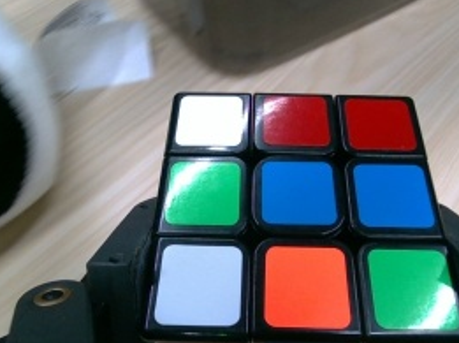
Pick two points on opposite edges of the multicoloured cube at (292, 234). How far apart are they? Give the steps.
Actual size: about 5.1 cm
Edge pixels: (153, 232), (443, 237)
Size in the image = sqrt((443 - 153)^2 + (237 - 232)^2) = 290 px
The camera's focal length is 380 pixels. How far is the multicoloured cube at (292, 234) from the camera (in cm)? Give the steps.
Depth = focal length * actual size / size in the image = 380 * 5.1 / 290 = 6.7 cm
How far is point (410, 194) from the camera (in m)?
0.070
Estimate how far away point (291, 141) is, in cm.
7.5
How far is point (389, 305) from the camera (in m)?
0.060
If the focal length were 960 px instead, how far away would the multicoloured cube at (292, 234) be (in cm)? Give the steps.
Depth = focal length * actual size / size in the image = 960 * 5.1 / 290 = 16.9 cm
